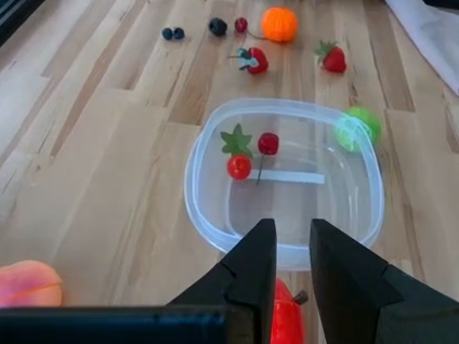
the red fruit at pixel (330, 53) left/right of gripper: right
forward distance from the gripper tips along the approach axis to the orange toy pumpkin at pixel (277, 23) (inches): 17.2
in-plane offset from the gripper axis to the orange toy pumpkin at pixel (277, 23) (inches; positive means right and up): 0.1, 3.6
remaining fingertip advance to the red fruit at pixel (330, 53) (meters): 0.401
